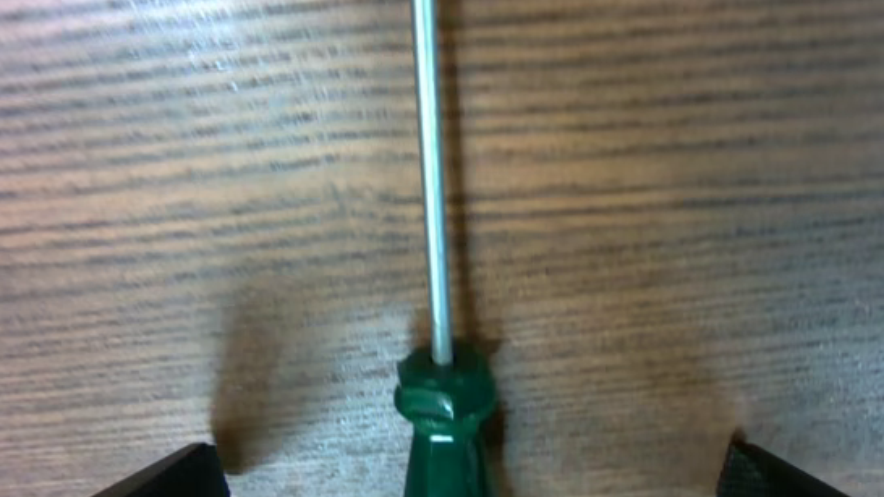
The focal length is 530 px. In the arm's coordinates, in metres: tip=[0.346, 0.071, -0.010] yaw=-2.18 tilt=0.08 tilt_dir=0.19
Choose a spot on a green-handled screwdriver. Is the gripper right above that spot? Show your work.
Green-handled screwdriver: at (446, 397)
Spot straight below the gripper: (471, 469)
Gap right in the picture ≈ -0.003 m
Gap up in the picture ≈ 0.024 m
Picture right, in the arm's axes = (cos(yaw), sin(yaw)) = (cos(-2.18), sin(-2.18)) = (-0.572, -0.820)
Picture up, in the arm's axes = (-sin(yaw), cos(yaw)) = (0.820, -0.572)
Move = gap right × picture right + gap up × picture up = -0.003 × (-0.572, -0.820) + 0.024 × (0.820, -0.572) = (0.021, -0.011) m
New position = tip + move = (0.346, 0.071) + (0.021, -0.011) = (0.367, 0.060) m
Distance to move = √(0.021² + (-0.011)²) = 0.024 m
Lined up (within 0.02 m)? 0.024 ≥ 0.02, so no
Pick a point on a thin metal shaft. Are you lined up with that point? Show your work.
Thin metal shaft: at (428, 28)
Spot straight below the gripper: (471, 469)
Gap right in the picture ≈ -0.005 m
Gap up in the picture ≈ 0.072 m
Picture right, in the arm's axes = (cos(yaw), sin(yaw)) = (cos(-2.18), sin(-2.18)) = (-0.572, -0.820)
Picture up, in the arm's axes = (-sin(yaw), cos(yaw)) = (0.820, -0.572)
Move = gap right × picture right + gap up × picture up = -0.005 × (-0.572, -0.820) + 0.072 × (0.820, -0.572) = (0.062, -0.037) m
New position = tip + move = (0.346, 0.071) + (0.062, -0.037) = (0.408, 0.034) m
Distance to move = √(0.062² + (-0.037)²) = 0.072 m
Lined up (within 0.02 m)? 0.072 ≥ 0.02, so no
